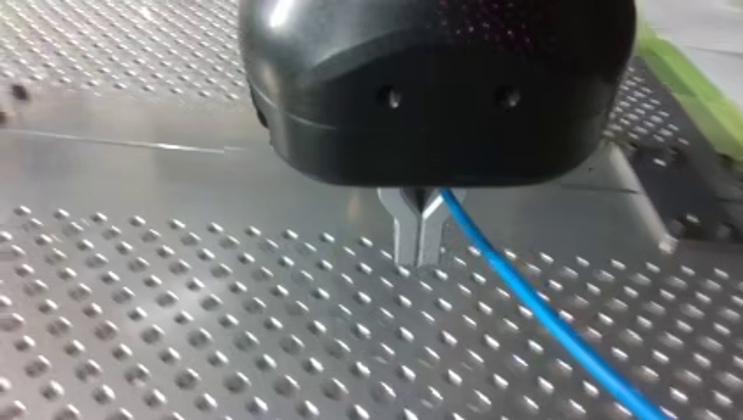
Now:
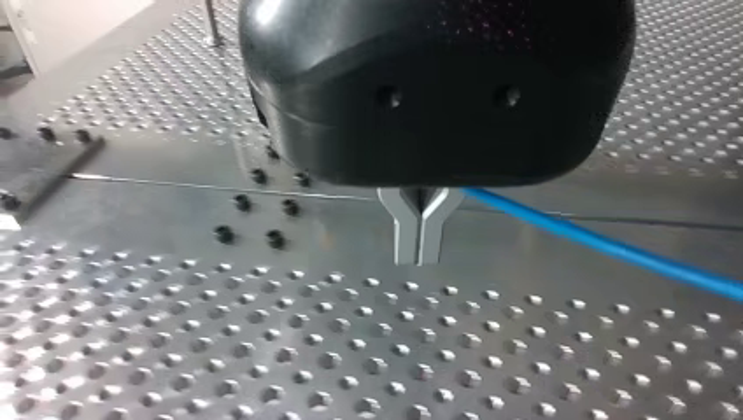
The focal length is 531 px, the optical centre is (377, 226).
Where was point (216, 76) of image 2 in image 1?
out of view
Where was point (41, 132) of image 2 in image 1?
out of view
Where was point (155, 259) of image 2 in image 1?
out of view
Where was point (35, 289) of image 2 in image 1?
out of view
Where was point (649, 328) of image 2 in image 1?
[271, 247]
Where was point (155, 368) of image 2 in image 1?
out of view
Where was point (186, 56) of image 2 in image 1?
out of view
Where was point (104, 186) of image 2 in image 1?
out of view
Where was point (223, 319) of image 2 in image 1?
out of view
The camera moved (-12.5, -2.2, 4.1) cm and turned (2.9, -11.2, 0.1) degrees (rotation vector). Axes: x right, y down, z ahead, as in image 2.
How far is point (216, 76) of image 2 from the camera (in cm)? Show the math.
In image 1: out of view, so can't triangulate
Depth by eye ≈ 47.5 cm
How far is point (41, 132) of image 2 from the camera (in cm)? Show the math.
In image 1: out of view, so can't triangulate
Depth by eye ≈ 38.3 cm
